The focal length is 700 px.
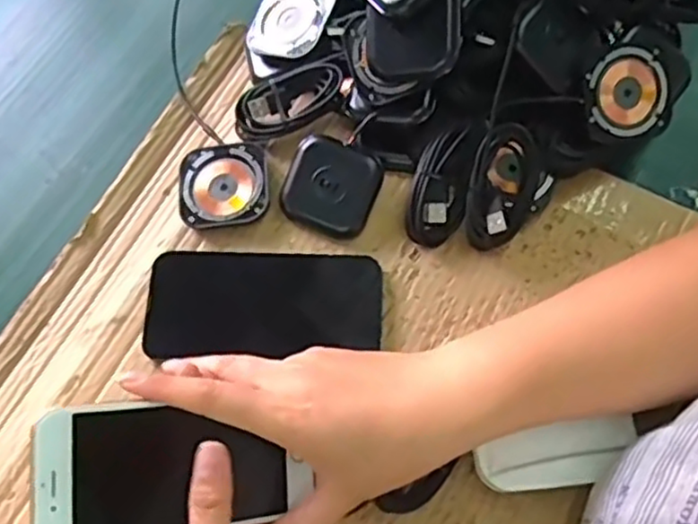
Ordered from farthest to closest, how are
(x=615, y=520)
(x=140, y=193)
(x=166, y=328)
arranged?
(x=140, y=193), (x=166, y=328), (x=615, y=520)

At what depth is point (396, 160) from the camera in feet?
1.543

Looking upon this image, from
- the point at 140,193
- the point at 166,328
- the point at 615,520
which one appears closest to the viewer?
the point at 615,520

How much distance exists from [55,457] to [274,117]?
0.260m

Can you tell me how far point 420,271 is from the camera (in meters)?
0.450

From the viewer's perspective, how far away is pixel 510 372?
0.345m

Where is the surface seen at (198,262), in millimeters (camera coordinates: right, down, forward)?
(-96, 0, 452)

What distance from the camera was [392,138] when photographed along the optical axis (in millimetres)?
472

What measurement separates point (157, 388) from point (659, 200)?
338mm

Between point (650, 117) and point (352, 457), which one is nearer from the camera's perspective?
point (352, 457)

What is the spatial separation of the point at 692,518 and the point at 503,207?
21.3cm

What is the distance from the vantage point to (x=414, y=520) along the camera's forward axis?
39.8 centimetres

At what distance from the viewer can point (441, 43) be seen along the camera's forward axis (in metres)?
0.423

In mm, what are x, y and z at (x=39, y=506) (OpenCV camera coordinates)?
(-135, 107, 307)

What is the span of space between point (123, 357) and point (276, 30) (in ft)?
0.815

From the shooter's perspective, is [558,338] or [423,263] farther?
[423,263]

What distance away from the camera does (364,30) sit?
1.447ft

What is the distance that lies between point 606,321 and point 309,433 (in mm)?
159

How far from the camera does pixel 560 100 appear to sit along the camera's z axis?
1.442ft

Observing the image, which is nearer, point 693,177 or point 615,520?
point 615,520

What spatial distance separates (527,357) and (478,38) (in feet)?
0.686

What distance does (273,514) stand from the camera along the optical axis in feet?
1.187

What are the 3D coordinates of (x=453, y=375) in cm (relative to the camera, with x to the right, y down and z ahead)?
(5.1, 5.6, 34.7)
